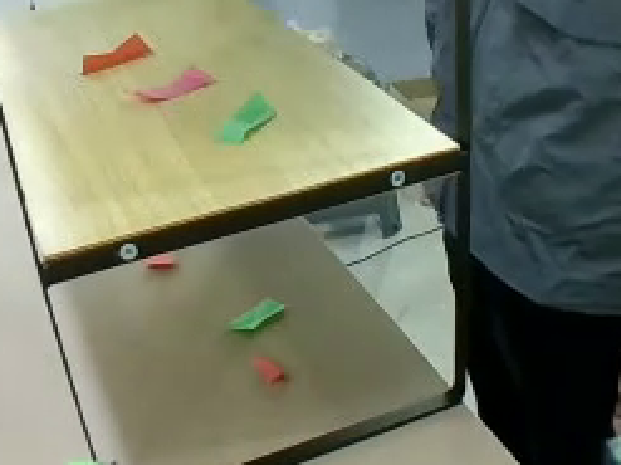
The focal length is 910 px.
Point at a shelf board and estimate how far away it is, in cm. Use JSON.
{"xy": [119, 172], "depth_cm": 43.5}
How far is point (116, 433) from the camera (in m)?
0.507
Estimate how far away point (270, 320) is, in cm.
59.7
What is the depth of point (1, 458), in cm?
49.0
